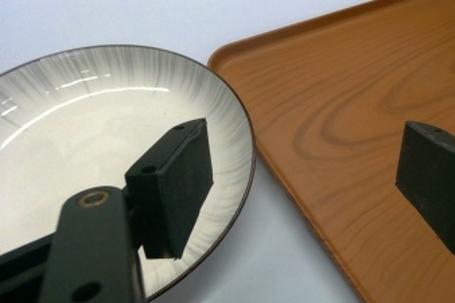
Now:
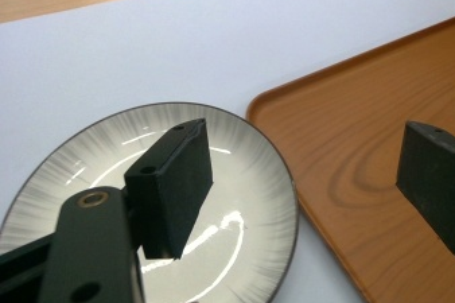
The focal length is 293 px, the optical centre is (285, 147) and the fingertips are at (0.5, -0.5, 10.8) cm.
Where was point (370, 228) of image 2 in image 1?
[337, 180]
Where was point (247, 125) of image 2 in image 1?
[212, 75]
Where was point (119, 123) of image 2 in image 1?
[60, 64]
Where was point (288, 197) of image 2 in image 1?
[245, 144]
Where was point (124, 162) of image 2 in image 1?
[64, 106]
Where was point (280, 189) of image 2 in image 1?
[237, 137]
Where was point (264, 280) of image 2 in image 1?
[212, 226]
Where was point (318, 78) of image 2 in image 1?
[288, 35]
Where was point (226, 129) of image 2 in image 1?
[184, 76]
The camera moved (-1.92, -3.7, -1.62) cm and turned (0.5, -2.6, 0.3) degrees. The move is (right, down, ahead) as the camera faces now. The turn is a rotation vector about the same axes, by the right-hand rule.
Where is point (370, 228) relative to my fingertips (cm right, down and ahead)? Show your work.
Same point in image 1: (337, 180)
Lens distortion: small
Corrected for the turn = (337, 180) rotated by (-0.5, 2.6, -0.3) degrees = (351, 183)
Shift in y = 183 - 228 = -45 px
Pixels from centre = 183 - 147 = 36 px
Depth = (focal length * move down - pixels from centre * move ahead) / shift = (293 * (-3.7) - 36 * (-1.62)) / (-45) = (-1084.1 - (-58.32)) / (-45) = -1025.78 / (-45) = 22.8 cm
Right of the camera = (x - centre x) * depth / focal length = (370 - 285) * 22.8 / 293 = 6.6 cm
Down from the camera = (y - centre y) * depth / focal length = (228 - 147) * 22.8 / 293 = 6.3 cm
Offset = (right, down, depth) - fingertips = (6.6, 6.3, 22.8) - (0.5, -0.5, 10.8) = (6.1, 6.8, 12.0) cm
Between the fingers? no
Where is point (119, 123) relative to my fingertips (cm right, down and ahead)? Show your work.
Same point in image 1: (60, 64)
Lens distortion: small
Corrected for the turn = (60, 64) rotated by (-0.5, 2.6, -0.3) degrees = (81, 71)
Shift in y = 71 - 123 = -52 px
Pixels from centre = 71 - 147 = -76 px
Depth = (focal length * move down - pixels from centre * move ahead) / shift = (293 * (-3.7) - (-76) * (-1.62)) / (-52) = (-1084.1 - 123.12) / (-52) = -1207.22 / (-52) = 23.2 cm
Right of the camera = (x - centre x) * depth / focal length = (119 - 285) * 23.2 / 293 = -13.1 cm
Down from the camera = (y - centre y) * depth / focal length = (123 - 147) * 23.2 / 293 = -1.9 cm
Offset = (right, down, depth) - fingertips = (-13.1, -1.9, 23.2) - (0.5, -0.5, 10.8) = (-13.6, -1.4, 12.4) cm
Between the fingers? no
